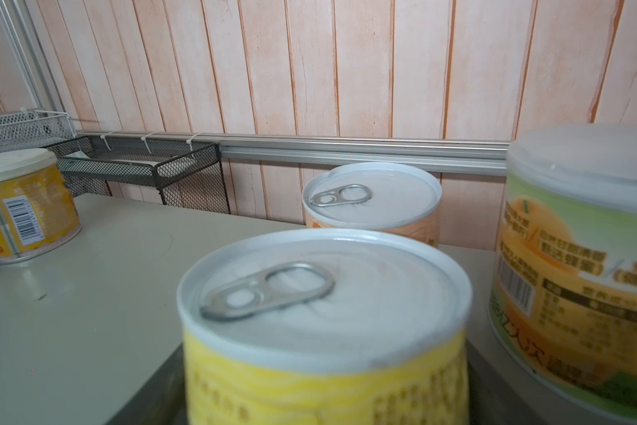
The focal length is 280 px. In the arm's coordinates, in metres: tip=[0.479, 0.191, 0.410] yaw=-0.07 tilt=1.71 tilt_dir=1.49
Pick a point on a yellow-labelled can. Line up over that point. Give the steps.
Yellow-labelled can: at (9, 194)
Going straight down, the gripper lands: below the image
Gap right in the image ≈ -0.241 m
Gap up in the image ≈ 0.132 m
Image right, in the arm's axes = (cos(yaw), sin(yaw)) = (cos(-0.07), sin(-0.07)) = (0.998, -0.070)
Image up, in the arm's axes = (-sin(yaw), cos(yaw)) = (0.070, 0.998)
Move = gap right × image right + gap up × image up = -0.241 × (0.998, -0.070) + 0.132 × (0.070, 0.998) = (-0.231, 0.149) m
Target = tip + move = (0.479, 0.191) + (-0.231, 0.149) = (0.248, 0.340) m
Length of the move = √((-0.231)² + 0.149²) = 0.275 m
Lined up before the move (within 0.02 m)? 0.275 ≥ 0.02, so no
